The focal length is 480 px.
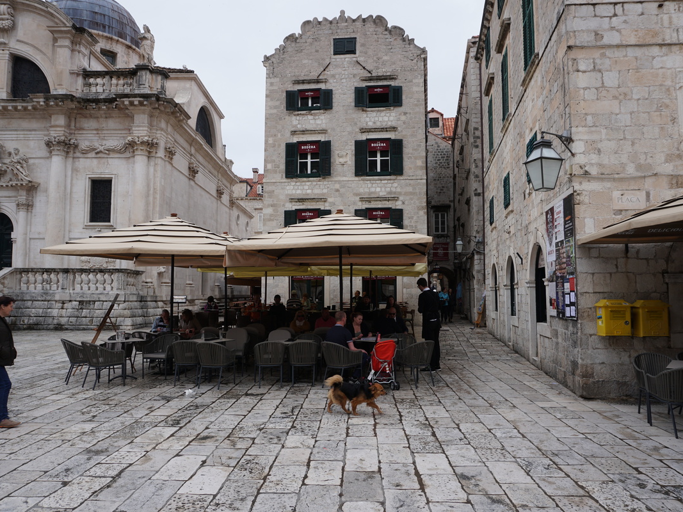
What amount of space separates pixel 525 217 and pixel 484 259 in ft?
30.5

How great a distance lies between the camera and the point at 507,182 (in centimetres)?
1337

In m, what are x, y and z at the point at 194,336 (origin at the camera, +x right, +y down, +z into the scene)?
(-3.11, 1.71, 10.22)

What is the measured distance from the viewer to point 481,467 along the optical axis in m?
4.47

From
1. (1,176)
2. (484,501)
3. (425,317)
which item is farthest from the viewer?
(1,176)

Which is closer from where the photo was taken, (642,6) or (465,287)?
(642,6)

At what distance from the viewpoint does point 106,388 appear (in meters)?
8.01

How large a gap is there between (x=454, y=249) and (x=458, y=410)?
25.6m

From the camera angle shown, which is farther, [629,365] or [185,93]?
[185,93]

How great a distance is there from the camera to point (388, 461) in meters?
4.63

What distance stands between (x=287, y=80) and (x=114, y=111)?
26.7 ft

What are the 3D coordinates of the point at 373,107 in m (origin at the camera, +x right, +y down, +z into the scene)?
(1.49, -6.91, 22.50)

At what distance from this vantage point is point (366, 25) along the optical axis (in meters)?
23.1

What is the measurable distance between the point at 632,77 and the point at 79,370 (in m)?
11.1

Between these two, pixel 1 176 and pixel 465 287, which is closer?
pixel 1 176

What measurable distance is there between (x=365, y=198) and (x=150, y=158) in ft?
33.4

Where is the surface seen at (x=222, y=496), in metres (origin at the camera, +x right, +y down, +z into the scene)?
(-0.94, 1.90, 3.84)

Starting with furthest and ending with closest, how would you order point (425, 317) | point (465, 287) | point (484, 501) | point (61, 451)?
point (465, 287), point (425, 317), point (61, 451), point (484, 501)

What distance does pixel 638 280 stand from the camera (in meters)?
7.38

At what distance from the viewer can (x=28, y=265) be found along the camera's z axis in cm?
2219

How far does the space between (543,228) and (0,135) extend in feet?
80.1

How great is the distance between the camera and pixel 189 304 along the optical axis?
24.8 metres

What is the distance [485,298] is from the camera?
1932cm
